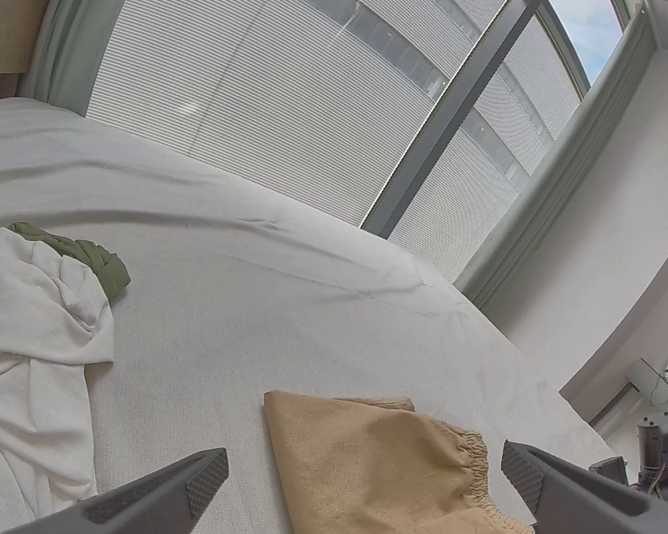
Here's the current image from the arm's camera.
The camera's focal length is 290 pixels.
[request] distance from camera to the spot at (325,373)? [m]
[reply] 0.36
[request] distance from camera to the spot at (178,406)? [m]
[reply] 0.23
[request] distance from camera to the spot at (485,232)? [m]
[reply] 1.66
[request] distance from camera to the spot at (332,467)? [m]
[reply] 0.22
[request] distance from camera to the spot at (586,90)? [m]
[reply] 1.46
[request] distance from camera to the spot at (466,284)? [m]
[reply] 1.70
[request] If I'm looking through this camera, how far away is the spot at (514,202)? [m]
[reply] 1.60
